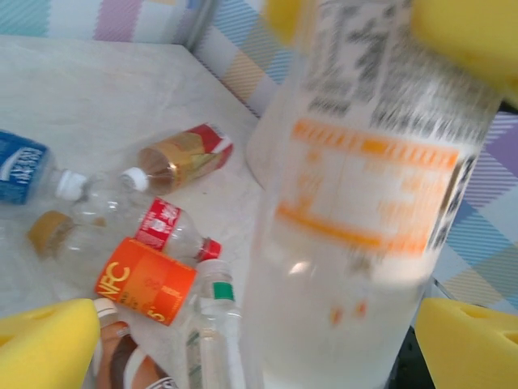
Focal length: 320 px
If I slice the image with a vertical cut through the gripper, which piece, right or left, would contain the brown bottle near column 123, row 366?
left
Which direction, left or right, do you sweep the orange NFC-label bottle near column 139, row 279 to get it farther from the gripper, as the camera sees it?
left
